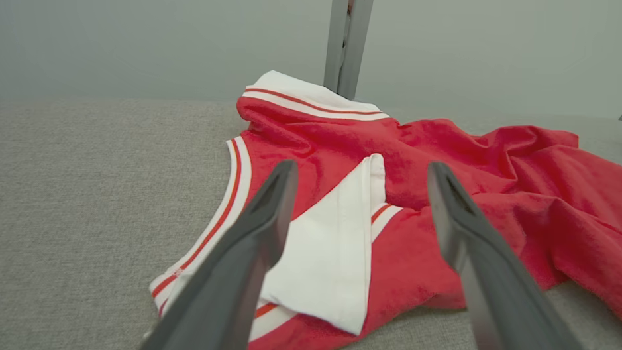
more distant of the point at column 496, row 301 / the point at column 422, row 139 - The point at column 422, row 139.
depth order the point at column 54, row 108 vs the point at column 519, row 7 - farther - The point at column 519, row 7.
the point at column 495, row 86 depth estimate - 0.75 m.
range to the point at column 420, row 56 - 0.67 m.
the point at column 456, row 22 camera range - 0.63 m.
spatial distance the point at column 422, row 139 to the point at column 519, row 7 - 0.58 m.
